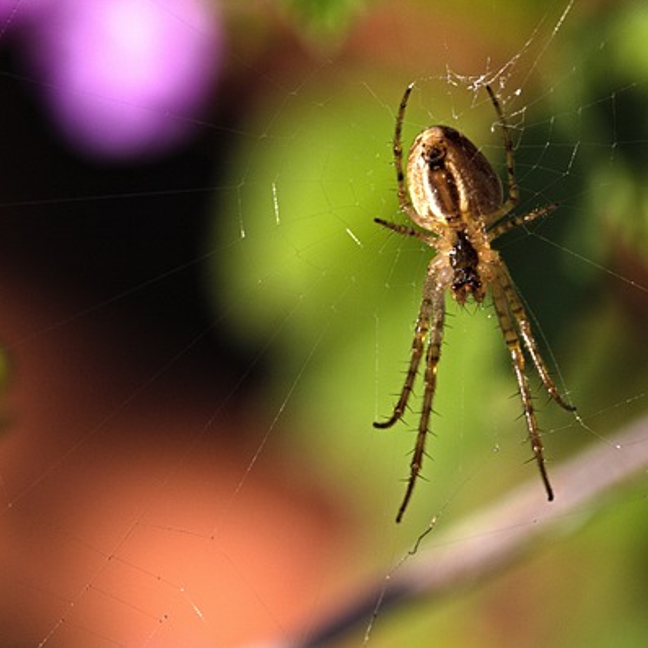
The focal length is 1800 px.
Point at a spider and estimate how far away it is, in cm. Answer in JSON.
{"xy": [463, 262], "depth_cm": 11.0}
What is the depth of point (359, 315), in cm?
9.7
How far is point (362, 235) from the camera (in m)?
0.096
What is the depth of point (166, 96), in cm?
11.5
